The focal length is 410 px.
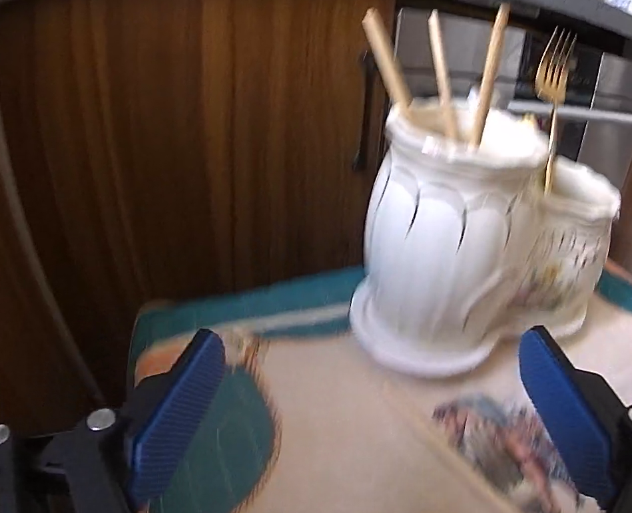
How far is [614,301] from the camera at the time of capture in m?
0.299

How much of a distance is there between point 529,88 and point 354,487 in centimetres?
56.5

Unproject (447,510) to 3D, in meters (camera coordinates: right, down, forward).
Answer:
(0.062, 0.133, 0.174)

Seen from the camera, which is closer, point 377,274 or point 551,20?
point 377,274

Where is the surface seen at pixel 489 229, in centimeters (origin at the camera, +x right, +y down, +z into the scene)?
(7.9, -1.2, 17.5)

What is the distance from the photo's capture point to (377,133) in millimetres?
484

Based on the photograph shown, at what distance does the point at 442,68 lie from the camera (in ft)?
0.685

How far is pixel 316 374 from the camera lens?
249mm

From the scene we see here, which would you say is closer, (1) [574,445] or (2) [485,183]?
(1) [574,445]

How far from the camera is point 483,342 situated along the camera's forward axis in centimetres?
24.4

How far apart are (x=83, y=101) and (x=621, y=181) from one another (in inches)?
37.47

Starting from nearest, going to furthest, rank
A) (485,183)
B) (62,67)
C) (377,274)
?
(485,183), (377,274), (62,67)

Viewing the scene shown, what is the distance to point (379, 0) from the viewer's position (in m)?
0.392

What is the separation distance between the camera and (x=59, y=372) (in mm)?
481

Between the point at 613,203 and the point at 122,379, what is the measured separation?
0.693 meters

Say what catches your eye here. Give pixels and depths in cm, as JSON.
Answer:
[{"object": "white double ceramic holder", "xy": [453, 243], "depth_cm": 18.0}, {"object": "printed cloth", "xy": [373, 488], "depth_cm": 18.9}]

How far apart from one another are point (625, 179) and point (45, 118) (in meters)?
1.019

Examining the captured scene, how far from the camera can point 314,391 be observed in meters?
0.239
